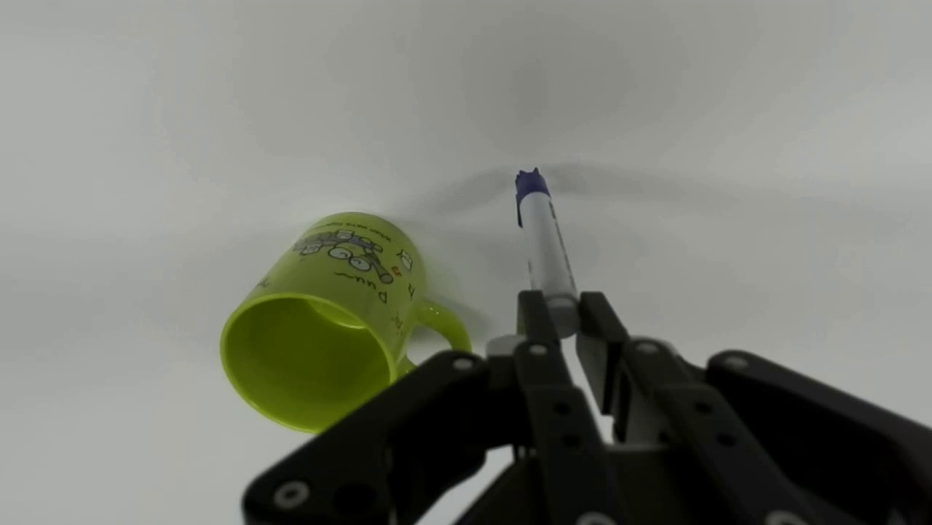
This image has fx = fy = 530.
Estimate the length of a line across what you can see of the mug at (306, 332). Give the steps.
True span: about 12.4 cm
Opposite edges: (227, 376), (424, 269)
Span in pixels = sqrt((424 - 227)^2 + (376 - 269)^2) = 224 px
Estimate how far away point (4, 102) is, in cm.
31.0
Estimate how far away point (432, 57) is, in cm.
28.3
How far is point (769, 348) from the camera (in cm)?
35.5
